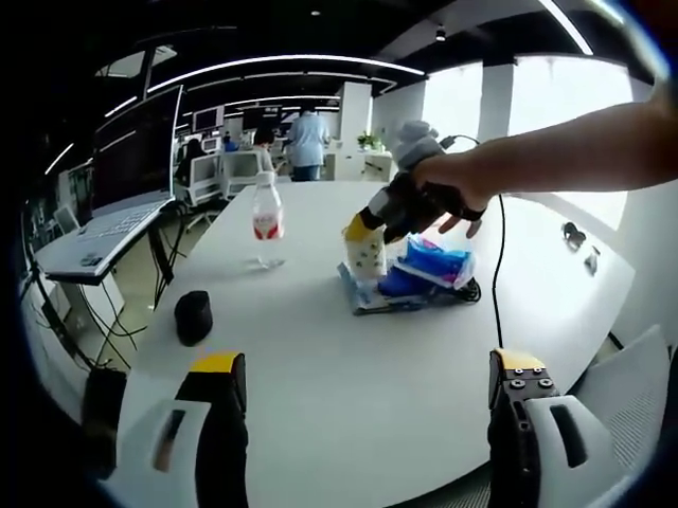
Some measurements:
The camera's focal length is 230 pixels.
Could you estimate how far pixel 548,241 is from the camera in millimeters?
676
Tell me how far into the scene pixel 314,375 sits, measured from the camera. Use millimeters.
226
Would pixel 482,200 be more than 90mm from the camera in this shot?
Yes.
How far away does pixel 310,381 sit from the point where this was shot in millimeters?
218
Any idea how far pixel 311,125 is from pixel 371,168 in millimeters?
2930
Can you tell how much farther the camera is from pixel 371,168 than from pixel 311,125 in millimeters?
2747
